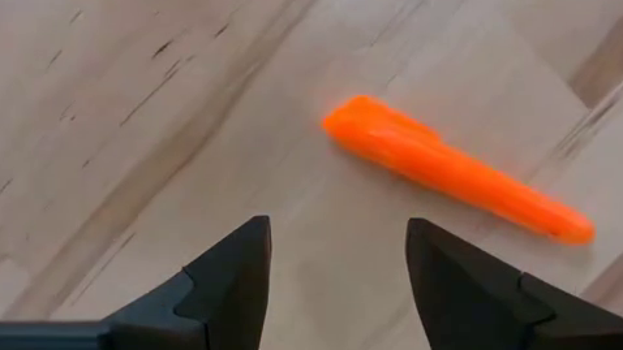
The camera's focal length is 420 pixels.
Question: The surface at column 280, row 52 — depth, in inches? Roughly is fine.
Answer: Roughly 5 inches.

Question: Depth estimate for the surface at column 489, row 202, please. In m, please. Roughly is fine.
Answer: 0.12 meters, roughly.

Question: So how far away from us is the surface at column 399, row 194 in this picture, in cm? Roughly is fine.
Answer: 13 centimeters from the camera.

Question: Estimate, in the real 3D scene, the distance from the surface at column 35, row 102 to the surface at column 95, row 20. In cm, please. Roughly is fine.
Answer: About 3 centimeters apart.

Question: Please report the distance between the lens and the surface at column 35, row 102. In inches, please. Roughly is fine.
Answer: The depth is 4 inches.

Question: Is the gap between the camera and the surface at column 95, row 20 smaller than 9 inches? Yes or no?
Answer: Yes.

